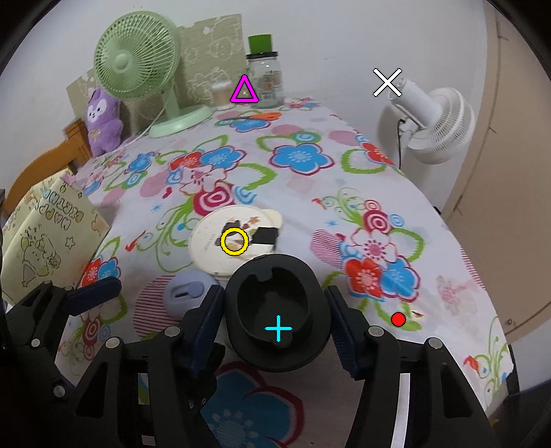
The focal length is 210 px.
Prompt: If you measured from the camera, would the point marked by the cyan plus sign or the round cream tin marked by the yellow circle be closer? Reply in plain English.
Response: The point marked by the cyan plus sign is the nearer one.

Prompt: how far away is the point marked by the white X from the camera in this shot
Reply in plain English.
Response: It's roughly 494 mm from the lens.

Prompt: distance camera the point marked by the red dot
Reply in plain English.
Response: Around 117 mm.

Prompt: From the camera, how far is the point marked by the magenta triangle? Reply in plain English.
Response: Close to 494 mm.

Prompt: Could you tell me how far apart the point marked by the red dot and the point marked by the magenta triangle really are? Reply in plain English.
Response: Close to 628 mm.

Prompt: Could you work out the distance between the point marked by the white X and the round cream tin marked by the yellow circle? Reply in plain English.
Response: About 739 mm.

